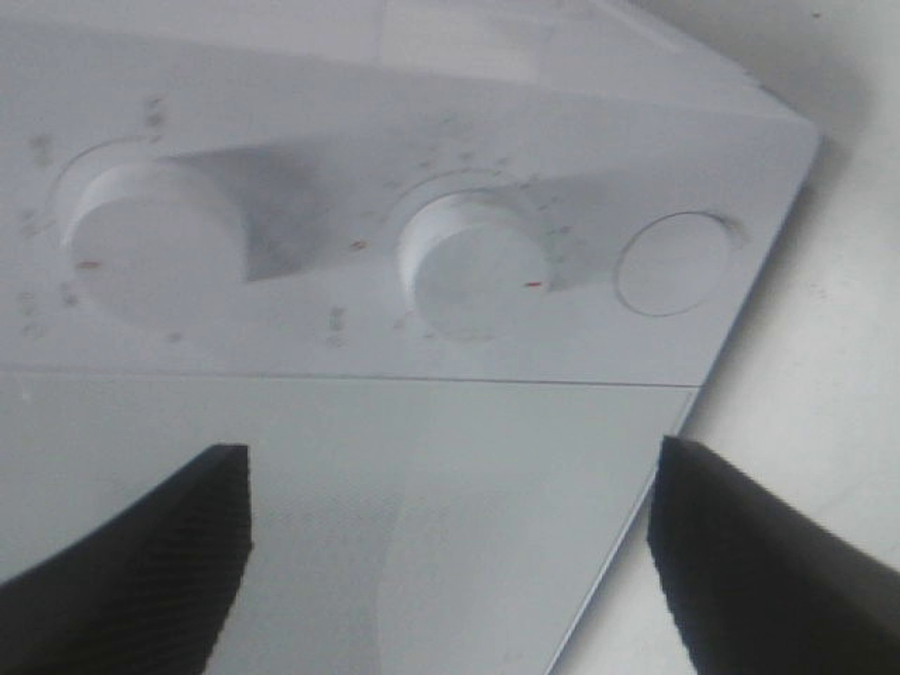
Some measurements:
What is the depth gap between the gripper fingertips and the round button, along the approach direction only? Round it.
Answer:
9 cm ahead.
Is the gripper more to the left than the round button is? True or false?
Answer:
true
